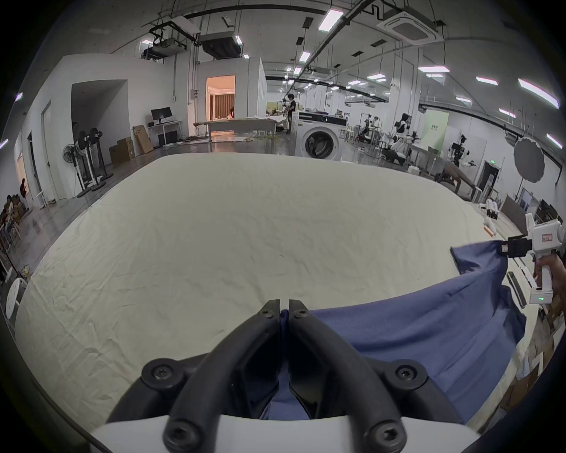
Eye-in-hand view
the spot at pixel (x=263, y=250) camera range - 29.7 centimetres.
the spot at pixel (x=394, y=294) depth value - 23.0 centimetres.
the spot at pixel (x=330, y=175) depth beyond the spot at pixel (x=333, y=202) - 19.4 centimetres.
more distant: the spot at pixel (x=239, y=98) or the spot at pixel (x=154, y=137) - The spot at pixel (x=239, y=98).
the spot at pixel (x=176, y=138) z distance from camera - 449.6 centimetres.
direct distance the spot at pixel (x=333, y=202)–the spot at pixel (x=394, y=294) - 29.9 centimetres.
